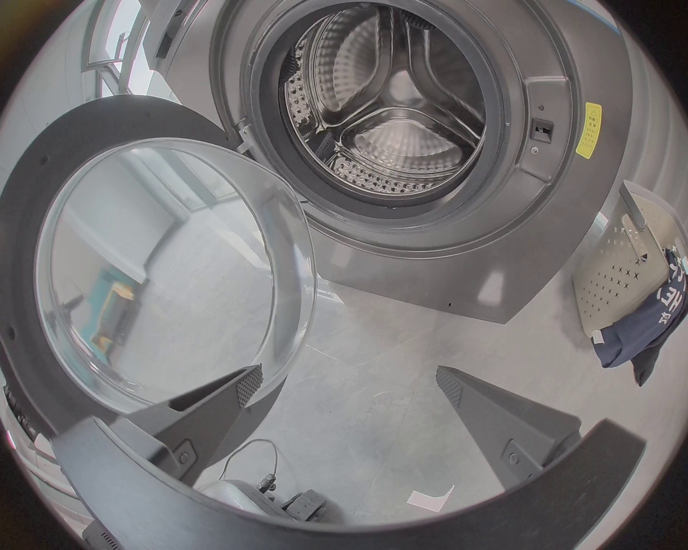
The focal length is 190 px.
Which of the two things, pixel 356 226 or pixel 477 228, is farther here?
pixel 356 226

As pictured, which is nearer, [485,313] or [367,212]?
[367,212]

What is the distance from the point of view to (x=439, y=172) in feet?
1.355

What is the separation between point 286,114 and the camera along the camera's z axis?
9.49 inches

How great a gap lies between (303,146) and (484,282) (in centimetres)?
41.5

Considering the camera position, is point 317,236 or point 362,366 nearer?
point 317,236

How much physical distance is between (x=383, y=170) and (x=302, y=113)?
275mm

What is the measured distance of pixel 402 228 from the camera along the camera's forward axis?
279 mm

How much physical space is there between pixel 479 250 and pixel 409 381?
359 mm

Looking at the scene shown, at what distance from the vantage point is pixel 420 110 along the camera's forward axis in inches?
12.69

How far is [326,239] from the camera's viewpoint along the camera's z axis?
0.419 metres

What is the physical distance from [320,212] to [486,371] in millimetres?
537

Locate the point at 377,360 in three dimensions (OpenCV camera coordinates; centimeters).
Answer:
(9.2, 23.5, 48.1)

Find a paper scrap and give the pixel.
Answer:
[430, 498]

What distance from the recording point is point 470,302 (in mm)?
365

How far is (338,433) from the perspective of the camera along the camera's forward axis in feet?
1.322

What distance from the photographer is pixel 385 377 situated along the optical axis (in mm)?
449

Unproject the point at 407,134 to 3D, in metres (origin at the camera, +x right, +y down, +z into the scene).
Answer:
(0.160, -0.358, 0.390)
